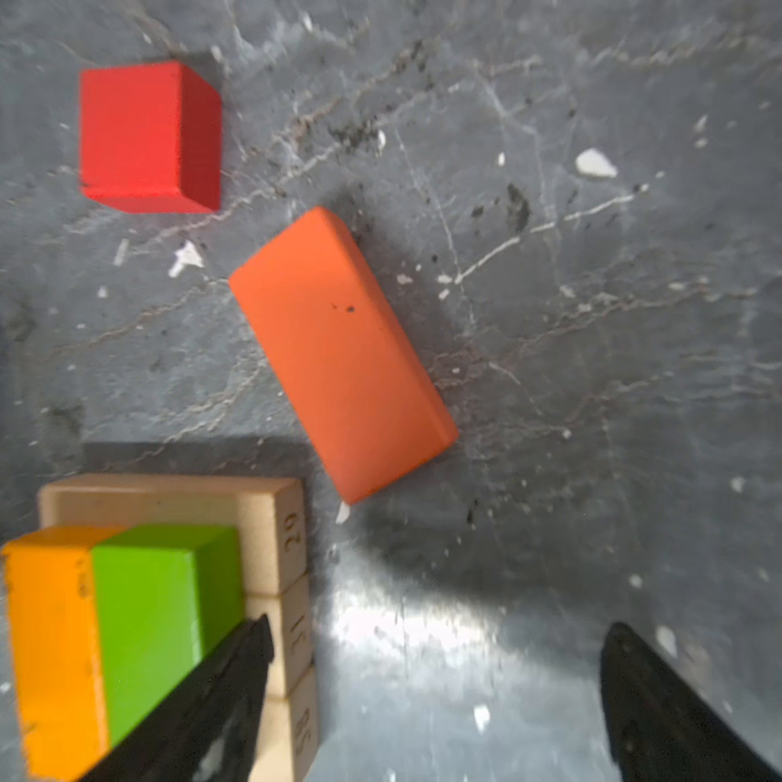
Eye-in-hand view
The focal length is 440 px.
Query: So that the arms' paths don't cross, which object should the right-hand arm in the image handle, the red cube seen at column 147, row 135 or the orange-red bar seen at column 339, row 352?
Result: The orange-red bar
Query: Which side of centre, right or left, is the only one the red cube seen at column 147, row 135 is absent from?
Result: Right
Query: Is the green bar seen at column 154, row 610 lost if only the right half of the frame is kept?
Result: Yes
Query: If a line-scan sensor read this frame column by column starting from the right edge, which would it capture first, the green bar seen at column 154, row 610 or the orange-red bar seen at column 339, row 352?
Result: The orange-red bar
